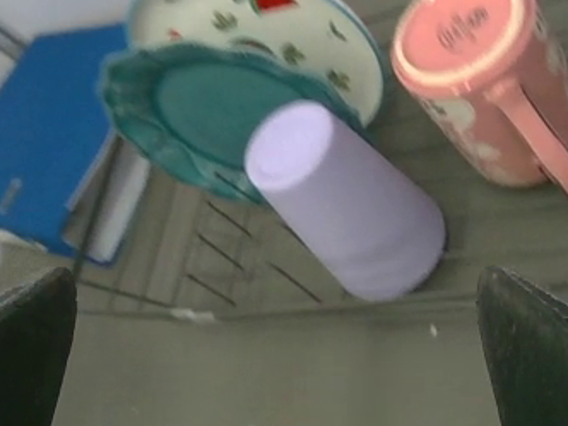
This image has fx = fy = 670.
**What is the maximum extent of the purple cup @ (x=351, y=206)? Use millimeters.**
Approximately 146 millimeters

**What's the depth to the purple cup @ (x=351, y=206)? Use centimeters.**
Approximately 38.7 centimeters

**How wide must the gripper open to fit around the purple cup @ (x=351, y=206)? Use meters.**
Approximately 0.071 meters

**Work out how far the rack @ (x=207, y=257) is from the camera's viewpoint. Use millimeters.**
Approximately 612 millimeters

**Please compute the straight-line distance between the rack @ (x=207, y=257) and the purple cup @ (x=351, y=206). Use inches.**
Approximately 10.1 inches

